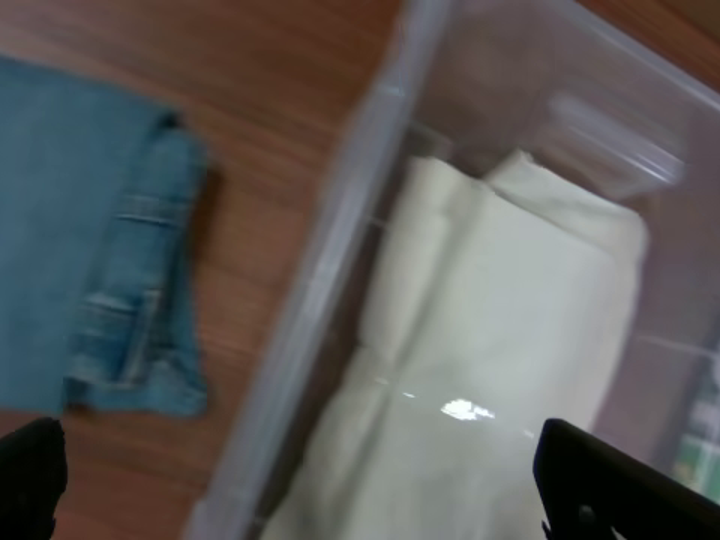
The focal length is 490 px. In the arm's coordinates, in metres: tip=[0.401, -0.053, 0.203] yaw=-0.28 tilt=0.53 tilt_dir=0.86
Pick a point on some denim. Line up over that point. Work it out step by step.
Denim: pixel (14, 173)
Spot straight below the gripper: (222, 330)
Error right in the picture ≈ -0.105 m
Error up in the picture ≈ 0.083 m
Picture right, in the arm's axes = (cos(yaw), sin(yaw)) = (cos(-0.28), sin(-0.28)) = (0.961, -0.276)
Picture up, in the arm's axes = (-sin(yaw), cos(yaw)) = (0.276, 0.961)
Move = error right · picture right + error up · picture up = -0.105 · (0.961, -0.276) + 0.083 · (0.276, 0.961) = (-0.078, 0.109) m
Target = tip + move = (0.401, -0.053) + (-0.078, 0.109) = (0.323, 0.056) m
Length of the move = √((-0.078)² + 0.109²) = 0.134 m
Lined up before the move (within 0.02 m)? 0.134 ≥ 0.02, so no
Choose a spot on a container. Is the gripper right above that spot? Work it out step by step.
Container: pixel (510, 74)
Spot straight below the gripper: (222, 330)
Error right in the picture ≈ 0.135 m
Error up in the picture ≈ 0.136 m
Picture right, in the arm's axes = (cos(yaw), sin(yaw)) = (cos(-0.28), sin(-0.28)) = (0.961, -0.276)
Picture up, in the arm's axes = (-sin(yaw), cos(yaw)) = (0.276, 0.961)
Move = error right · picture right + error up · picture up = 0.135 · (0.961, -0.276) + 0.136 · (0.276, 0.961) = (0.167, 0.093) m
Target = tip + move = (0.401, -0.053) + (0.167, 0.093) = (0.568, 0.040) m
Length of the move = √(0.167² + 0.093²) = 0.191 m
Lined up (within 0.02 m)? 0.191 ≥ 0.02, so no
